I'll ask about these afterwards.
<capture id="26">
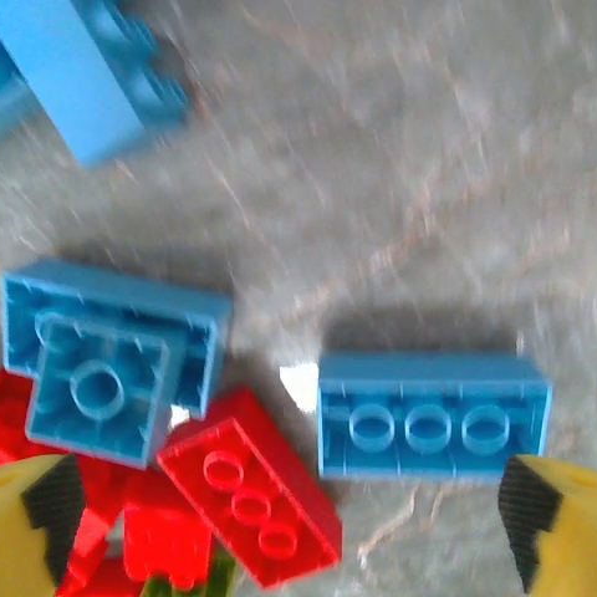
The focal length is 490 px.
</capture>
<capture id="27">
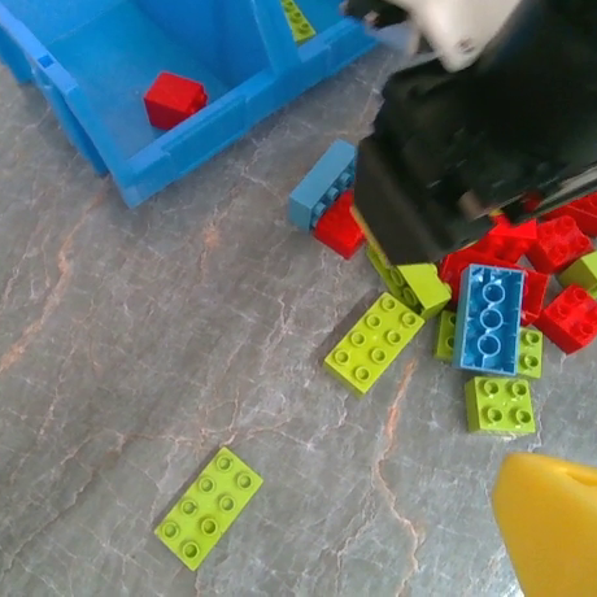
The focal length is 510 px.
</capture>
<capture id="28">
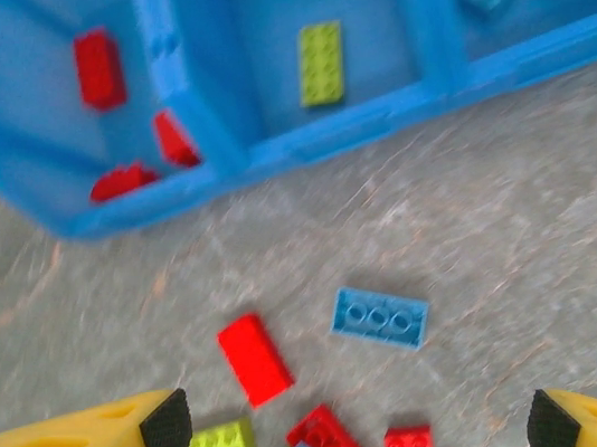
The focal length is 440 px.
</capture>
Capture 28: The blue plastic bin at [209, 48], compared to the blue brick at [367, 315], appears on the left side in the image.
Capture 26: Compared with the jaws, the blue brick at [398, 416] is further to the right in the image.
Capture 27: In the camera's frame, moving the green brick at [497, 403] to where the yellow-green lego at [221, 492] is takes 0.165 metres to the left, 0.053 metres down and 0.001 metres back.
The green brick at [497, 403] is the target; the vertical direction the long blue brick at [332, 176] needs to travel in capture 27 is down.
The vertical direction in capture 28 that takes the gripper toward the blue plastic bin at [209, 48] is up.
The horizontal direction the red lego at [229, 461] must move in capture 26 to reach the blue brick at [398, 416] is right.
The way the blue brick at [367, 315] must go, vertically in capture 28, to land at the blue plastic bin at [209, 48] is up.
